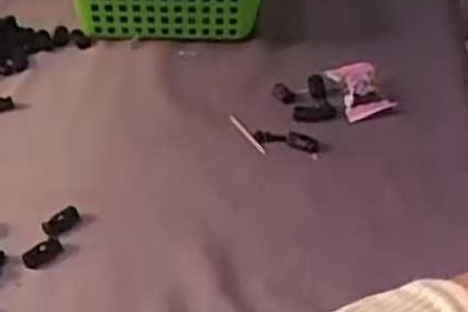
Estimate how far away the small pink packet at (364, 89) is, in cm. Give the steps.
Edge pixels: (347, 64), (374, 116)
Actual size ≈ 5.1 cm
Size in pixels = √((374 − 347)² + (116 − 64)²) = 59 px
Focal length ≈ 780 px
Depth = focal length × actual size ÷ size in pixels = 780 × 5.1 ÷ 59 = 67.4 cm
